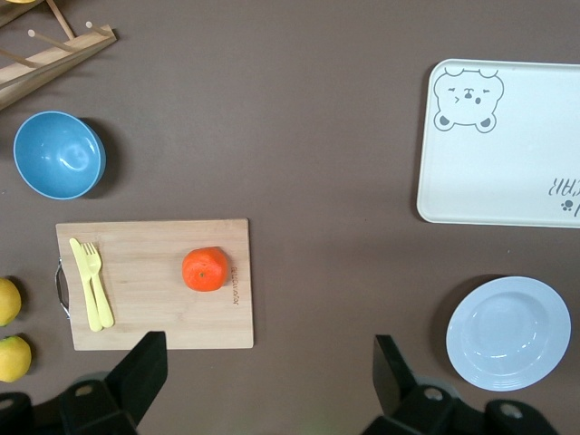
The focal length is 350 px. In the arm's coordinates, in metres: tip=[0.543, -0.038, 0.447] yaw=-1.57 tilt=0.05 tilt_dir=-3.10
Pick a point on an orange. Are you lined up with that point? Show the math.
Orange: at (204, 267)
Going straight down, the gripper lands at: (286, 220)
Gap right in the picture ≈ -0.130 m
Gap up in the picture ≈ -0.063 m
Picture right, in the arm's axes = (cos(yaw), sin(yaw)) = (cos(-1.57), sin(-1.57)) = (0.001, -1.000)
Picture up, in the arm's axes = (-sin(yaw), cos(yaw)) = (1.000, 0.001)
Move = gap right × picture right + gap up × picture up = -0.130 × (0.001, -1.000) + (-0.063) × (1.000, 0.001) = (-0.063, 0.130) m
Target = tip + move = (0.543, -0.038) + (-0.063, 0.130) = (0.480, 0.092) m
Length of the move = √((-0.063)² + 0.130²) = 0.144 m
Lined up (within 0.02 m)? 0.144 ≥ 0.02, so no
